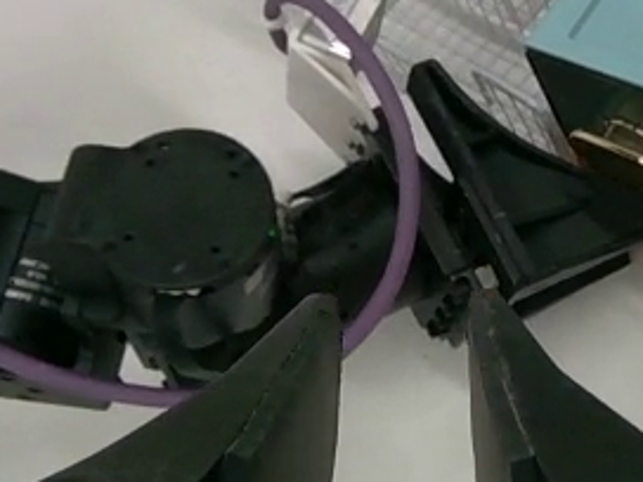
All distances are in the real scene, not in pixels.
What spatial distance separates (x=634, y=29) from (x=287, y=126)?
0.29 m

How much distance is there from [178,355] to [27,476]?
248 millimetres

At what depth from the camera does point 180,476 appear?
8.1 cm

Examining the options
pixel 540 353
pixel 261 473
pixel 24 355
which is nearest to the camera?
pixel 261 473

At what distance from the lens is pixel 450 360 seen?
44.7 centimetres

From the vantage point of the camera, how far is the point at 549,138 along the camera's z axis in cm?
46.9

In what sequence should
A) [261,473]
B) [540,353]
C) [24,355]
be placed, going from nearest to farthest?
[261,473]
[540,353]
[24,355]

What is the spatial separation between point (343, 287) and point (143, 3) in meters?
0.42

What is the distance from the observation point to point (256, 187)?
0.30 metres

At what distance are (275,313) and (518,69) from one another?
0.25 meters

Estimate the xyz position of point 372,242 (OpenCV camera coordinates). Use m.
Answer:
(0.020, 0.000, 0.359)

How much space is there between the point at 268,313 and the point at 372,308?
0.04m

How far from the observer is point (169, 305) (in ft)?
0.97

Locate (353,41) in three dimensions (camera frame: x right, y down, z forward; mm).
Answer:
(13, -80, 373)

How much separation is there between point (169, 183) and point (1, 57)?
501 mm

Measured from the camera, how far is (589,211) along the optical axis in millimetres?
363

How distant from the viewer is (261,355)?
119mm

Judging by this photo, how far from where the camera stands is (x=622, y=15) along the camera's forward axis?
1.023 feet

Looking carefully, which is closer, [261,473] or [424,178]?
[261,473]

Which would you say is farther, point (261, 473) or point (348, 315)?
point (348, 315)

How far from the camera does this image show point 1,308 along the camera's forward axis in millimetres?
345

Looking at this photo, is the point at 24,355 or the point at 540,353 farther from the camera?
the point at 24,355

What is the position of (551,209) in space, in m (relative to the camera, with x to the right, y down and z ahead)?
(0.090, -0.012, 0.359)
